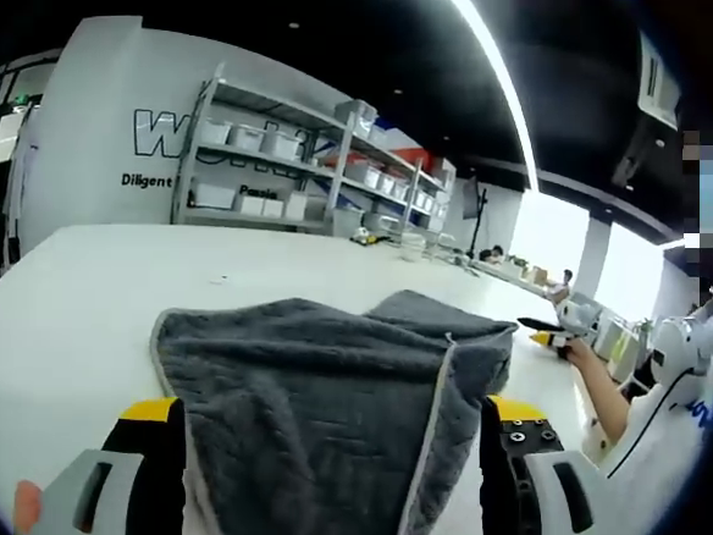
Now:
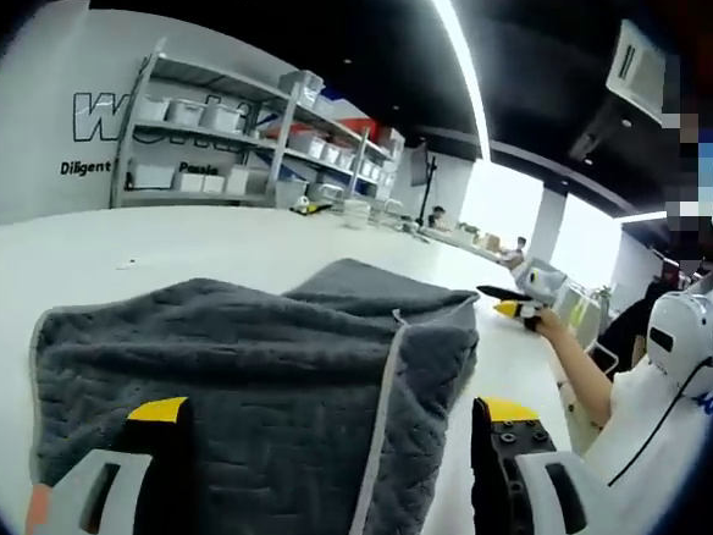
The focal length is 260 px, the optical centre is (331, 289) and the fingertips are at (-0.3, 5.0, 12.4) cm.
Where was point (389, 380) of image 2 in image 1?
[442, 380]
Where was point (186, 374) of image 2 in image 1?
[299, 365]
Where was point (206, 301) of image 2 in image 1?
[306, 315]
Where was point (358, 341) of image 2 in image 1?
[421, 352]
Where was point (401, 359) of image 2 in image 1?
[451, 367]
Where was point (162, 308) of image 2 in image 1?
[268, 318]
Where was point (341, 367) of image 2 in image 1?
[410, 369]
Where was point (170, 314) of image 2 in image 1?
[277, 323]
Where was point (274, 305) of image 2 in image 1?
[360, 323]
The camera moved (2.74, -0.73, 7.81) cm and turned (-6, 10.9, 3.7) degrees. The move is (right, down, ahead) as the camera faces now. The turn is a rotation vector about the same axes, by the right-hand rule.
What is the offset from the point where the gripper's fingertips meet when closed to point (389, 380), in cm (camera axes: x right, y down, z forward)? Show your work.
Match in image 1: (442, 380)
Lens distortion: too large to triangulate
Depth ≈ 17.8 cm
Right of the camera ≈ 4.2 cm
Down from the camera ≈ 6.7 cm
From the fingertips = (right, down, depth) − fingertips = (4.2, 6.7, 17.8) − (-0.3, 5.0, 12.4) = (4.5, 1.7, 5.4) cm
If I closed now, would that point be between the fingertips? no
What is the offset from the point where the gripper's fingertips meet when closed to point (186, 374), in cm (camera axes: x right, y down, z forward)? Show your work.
Match in image 1: (299, 365)
Lens distortion: too large to triangulate
Depth ≈ 14.6 cm
Right of the camera ≈ -9.6 cm
Down from the camera ≈ 5.7 cm
From the fingertips = (right, down, depth) − fingertips = (-9.6, 5.7, 14.6) − (-0.3, 5.0, 12.4) = (-9.3, 0.7, 2.2) cm
If I closed now, would that point be between the fingertips? no
